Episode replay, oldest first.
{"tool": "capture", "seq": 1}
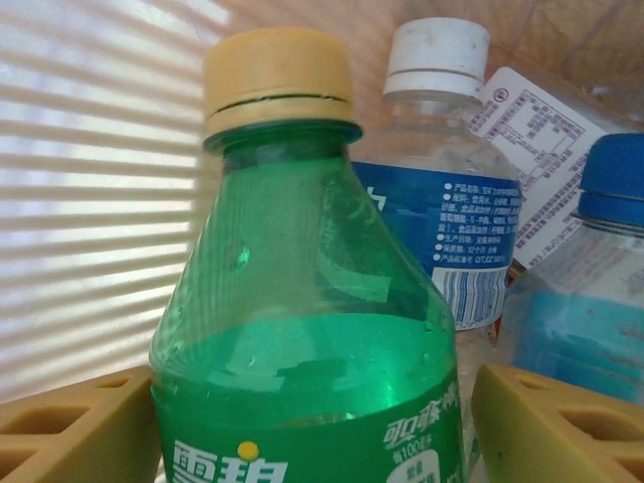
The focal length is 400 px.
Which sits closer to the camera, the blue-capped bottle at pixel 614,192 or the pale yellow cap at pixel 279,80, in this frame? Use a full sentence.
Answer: Of the blue-capped bottle at pixel 614,192 and the pale yellow cap at pixel 279,80, the camera is closer to the pale yellow cap.
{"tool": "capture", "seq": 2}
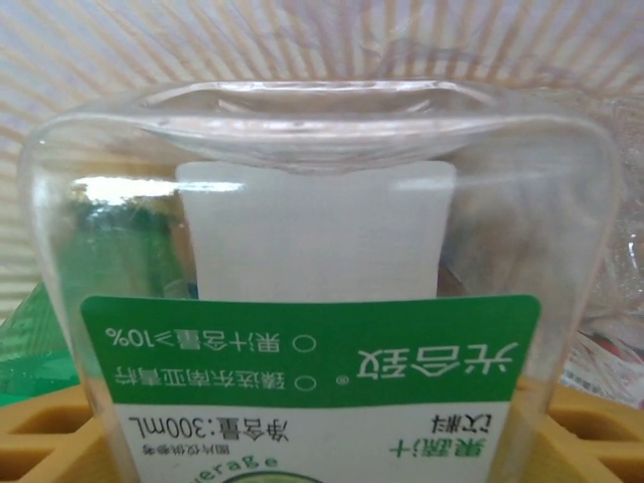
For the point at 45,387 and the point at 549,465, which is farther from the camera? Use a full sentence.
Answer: Comparing the point at 549,465 and the point at 45,387, the more distant object is the point at 45,387.
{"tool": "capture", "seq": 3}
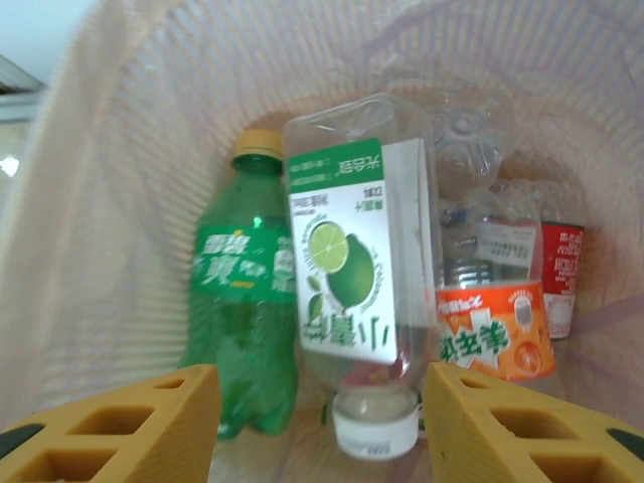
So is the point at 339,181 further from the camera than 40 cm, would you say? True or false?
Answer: false
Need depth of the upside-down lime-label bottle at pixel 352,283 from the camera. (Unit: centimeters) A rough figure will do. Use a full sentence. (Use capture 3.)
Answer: The scene depth at the upside-down lime-label bottle at pixel 352,283 is 17 cm.
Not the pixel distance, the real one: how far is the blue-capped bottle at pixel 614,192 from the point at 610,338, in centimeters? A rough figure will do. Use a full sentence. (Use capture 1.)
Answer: Going straight from the blue-capped bottle at pixel 614,192 to the point at 610,338 covers 4 cm.
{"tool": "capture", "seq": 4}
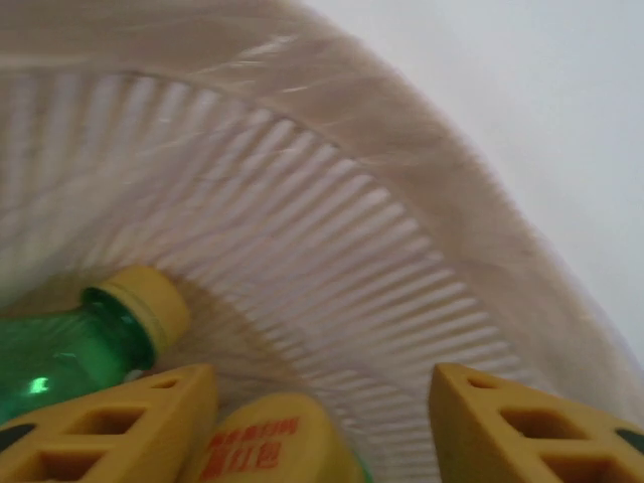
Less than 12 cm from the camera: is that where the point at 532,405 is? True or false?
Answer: true
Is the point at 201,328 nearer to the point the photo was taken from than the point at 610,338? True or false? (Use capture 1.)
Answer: true
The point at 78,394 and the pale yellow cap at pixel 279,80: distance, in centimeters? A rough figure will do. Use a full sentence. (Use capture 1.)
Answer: Measured in 3D, the distance from the point at 78,394 to the pale yellow cap at pixel 279,80 is 7 cm.
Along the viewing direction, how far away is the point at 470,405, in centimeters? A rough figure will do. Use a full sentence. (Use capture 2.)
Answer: Looking through the camera, the point at 470,405 is about 6 cm away.
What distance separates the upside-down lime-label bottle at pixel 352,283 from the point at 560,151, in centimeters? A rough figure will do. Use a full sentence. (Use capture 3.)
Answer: The Euclidean distance from the upside-down lime-label bottle at pixel 352,283 to the point at 560,151 measures 15 cm.
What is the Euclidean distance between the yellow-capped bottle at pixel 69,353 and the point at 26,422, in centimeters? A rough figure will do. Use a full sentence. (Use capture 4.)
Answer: Taking depth into account, the yellow-capped bottle at pixel 69,353 and the point at 26,422 are 4 cm apart.
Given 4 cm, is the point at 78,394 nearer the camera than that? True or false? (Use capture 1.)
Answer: false
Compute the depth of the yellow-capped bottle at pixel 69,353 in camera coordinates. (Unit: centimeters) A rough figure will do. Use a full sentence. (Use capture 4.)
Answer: The distance between the lens and the yellow-capped bottle at pixel 69,353 is 10 cm.
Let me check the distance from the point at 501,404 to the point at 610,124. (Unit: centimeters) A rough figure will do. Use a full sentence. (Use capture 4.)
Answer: From the point at 501,404 to the point at 610,124 it is 26 cm.
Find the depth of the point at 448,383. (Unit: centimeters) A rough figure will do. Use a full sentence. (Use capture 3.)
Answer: The distance between the lens and the point at 448,383 is 8 cm.
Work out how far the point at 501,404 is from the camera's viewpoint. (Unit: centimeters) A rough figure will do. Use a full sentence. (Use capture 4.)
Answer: The camera is separated from the point at 501,404 by 7 cm.
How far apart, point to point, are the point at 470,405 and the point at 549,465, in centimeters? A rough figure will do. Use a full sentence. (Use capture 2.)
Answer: The distance separating the point at 470,405 and the point at 549,465 is roughly 2 cm.
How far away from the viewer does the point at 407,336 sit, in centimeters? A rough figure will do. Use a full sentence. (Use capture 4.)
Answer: The depth of the point at 407,336 is 11 cm.
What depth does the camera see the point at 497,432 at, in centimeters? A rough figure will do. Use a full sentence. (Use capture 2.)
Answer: Looking through the camera, the point at 497,432 is about 6 cm away.
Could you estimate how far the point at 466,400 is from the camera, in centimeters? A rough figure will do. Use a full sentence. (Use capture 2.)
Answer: The estimated depth of the point at 466,400 from the camera is 6 cm.
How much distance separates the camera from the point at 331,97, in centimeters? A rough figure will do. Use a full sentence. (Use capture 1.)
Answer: The range from the camera to the point at 331,97 is 7 cm.
